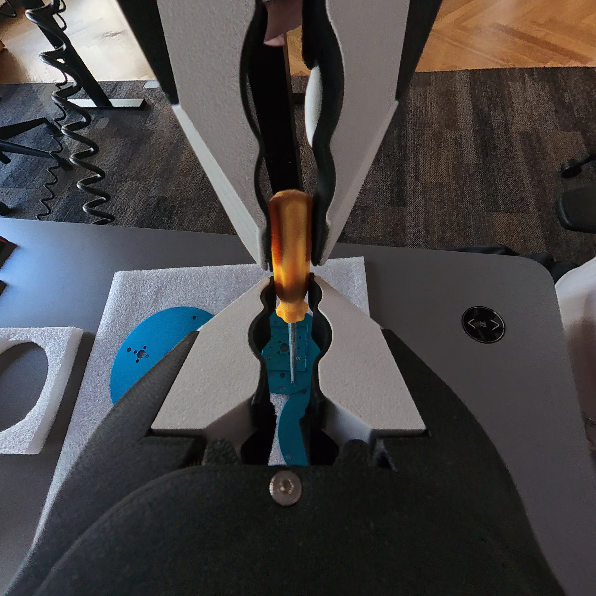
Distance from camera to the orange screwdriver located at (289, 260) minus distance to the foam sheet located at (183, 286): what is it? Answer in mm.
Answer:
-170 mm.
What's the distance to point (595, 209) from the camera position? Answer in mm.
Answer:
388 mm.
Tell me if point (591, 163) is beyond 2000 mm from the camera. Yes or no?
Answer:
No.
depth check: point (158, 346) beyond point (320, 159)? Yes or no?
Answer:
Yes.
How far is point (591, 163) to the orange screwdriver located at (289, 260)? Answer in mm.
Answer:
1732 mm.
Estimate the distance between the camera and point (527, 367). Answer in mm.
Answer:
223 mm.
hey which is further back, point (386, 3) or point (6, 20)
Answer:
Point (6, 20).
